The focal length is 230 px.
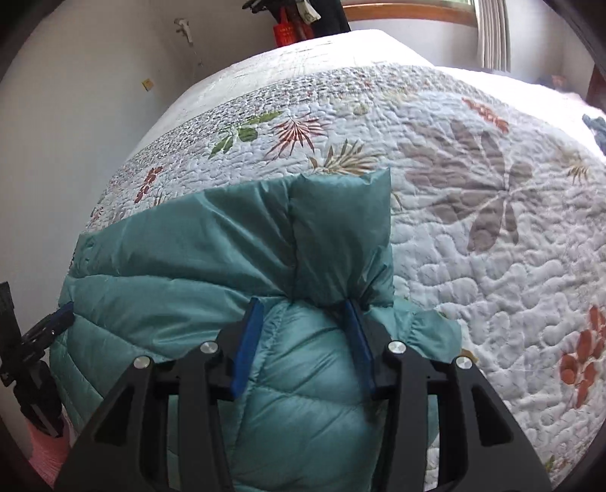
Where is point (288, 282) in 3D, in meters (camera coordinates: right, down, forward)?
(-0.008, 0.018, 0.117)

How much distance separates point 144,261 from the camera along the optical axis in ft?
0.45

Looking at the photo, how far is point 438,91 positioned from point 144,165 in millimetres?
634

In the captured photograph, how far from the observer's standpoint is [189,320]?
0.355 feet

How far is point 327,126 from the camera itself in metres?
0.26

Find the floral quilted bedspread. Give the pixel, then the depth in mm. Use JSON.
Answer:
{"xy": [492, 235], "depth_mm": 131}

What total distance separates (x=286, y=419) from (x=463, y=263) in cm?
14.2

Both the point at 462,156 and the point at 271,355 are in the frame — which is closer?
the point at 271,355

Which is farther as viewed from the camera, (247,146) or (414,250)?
(247,146)

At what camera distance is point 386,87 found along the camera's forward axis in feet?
0.91

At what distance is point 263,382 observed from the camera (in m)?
0.09

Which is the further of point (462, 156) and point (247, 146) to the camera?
point (247, 146)

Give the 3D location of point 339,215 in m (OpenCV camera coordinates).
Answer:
(0.016, -0.015, 0.107)

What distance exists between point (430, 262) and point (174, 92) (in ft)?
6.48

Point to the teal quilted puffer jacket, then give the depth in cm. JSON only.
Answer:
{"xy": [227, 265], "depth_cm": 12.1}

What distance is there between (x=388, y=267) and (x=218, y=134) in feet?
1.24

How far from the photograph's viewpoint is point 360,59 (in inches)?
15.34

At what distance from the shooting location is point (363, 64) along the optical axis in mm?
367

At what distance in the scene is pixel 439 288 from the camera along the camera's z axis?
0.13 m
